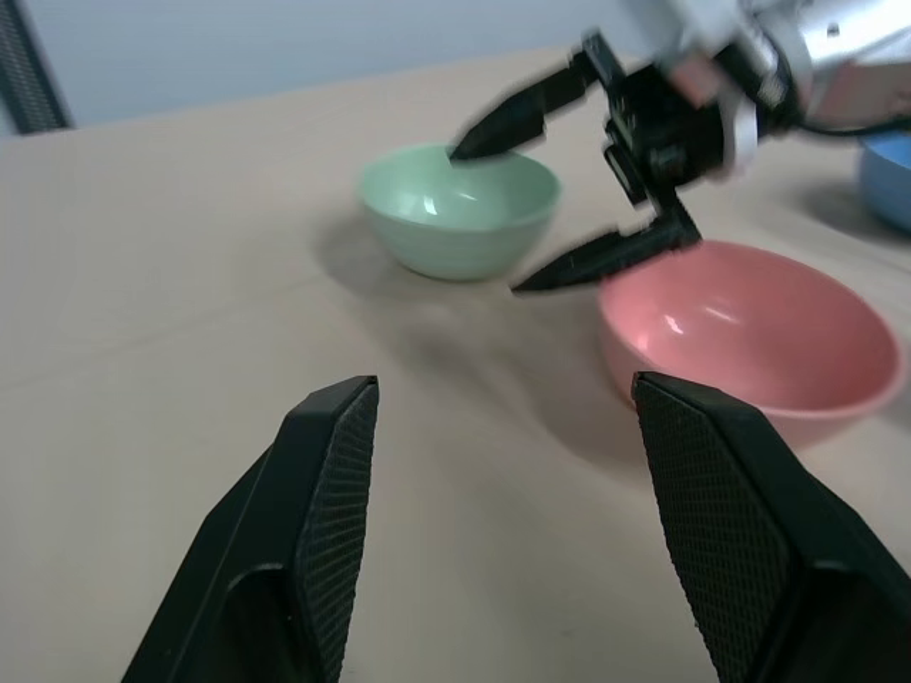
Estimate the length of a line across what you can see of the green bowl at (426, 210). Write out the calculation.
True size ≈ 11.3 cm
Endpoints: (361, 203), (548, 224)
Apparent size = sqrt((548 - 361)^2 + (224 - 203)^2) = 188 px
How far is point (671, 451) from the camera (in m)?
0.087
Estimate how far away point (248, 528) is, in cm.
6.1
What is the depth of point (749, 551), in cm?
6.4
